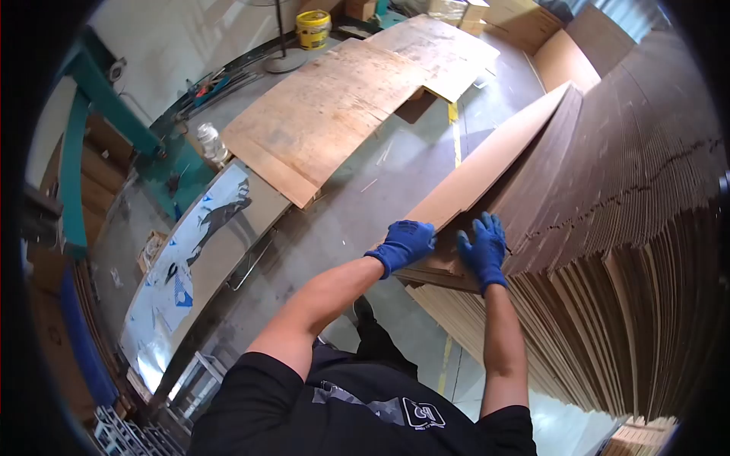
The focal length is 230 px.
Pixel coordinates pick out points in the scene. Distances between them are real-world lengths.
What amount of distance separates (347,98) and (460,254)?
1255 millimetres

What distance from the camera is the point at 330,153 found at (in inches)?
46.13

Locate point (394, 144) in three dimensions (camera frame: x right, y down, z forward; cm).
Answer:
(11.4, -57.9, 152.4)

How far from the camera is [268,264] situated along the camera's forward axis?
1.209 meters

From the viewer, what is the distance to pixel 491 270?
16.54 inches

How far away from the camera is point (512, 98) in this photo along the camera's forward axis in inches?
79.05

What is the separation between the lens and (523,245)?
0.485m

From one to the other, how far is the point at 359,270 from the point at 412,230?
0.449ft

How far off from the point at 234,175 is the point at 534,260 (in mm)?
1388

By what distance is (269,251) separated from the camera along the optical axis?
1.222 m

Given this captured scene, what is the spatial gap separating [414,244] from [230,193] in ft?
3.692

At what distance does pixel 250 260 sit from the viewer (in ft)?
3.960

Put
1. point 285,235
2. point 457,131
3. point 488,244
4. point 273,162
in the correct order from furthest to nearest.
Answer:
point 457,131
point 285,235
point 273,162
point 488,244

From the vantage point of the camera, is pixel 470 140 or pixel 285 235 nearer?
pixel 285 235

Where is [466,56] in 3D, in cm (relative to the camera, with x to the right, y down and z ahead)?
(79.3, -154.6, 155.2)

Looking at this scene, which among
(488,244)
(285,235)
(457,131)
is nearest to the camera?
(488,244)

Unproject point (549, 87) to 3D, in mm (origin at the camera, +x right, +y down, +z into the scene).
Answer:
(2457, -2034, 2182)

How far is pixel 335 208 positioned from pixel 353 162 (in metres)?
0.334

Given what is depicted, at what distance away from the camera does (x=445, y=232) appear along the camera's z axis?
0.704 m

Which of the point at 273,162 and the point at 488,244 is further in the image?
the point at 273,162

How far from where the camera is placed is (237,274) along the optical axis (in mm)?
1147

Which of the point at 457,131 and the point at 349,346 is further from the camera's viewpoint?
the point at 457,131

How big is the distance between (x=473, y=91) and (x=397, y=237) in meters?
1.915
